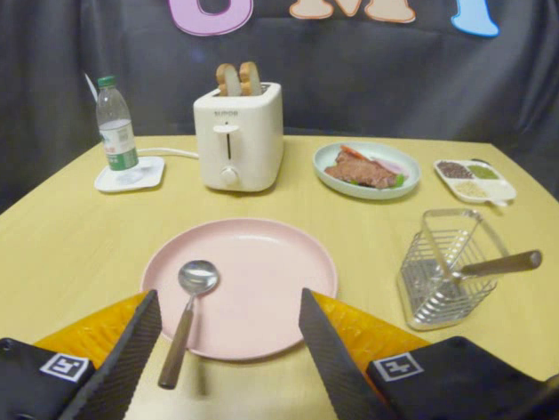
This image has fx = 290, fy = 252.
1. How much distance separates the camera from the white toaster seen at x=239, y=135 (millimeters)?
423 millimeters
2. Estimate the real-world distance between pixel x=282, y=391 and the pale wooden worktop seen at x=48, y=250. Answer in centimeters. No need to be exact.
38 centimeters
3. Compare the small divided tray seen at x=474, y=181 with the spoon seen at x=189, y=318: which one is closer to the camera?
the spoon
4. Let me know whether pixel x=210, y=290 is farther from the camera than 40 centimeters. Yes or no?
no
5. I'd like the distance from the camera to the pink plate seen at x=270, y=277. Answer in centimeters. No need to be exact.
33 centimeters
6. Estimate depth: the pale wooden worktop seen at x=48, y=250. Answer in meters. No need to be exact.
0.33 meters
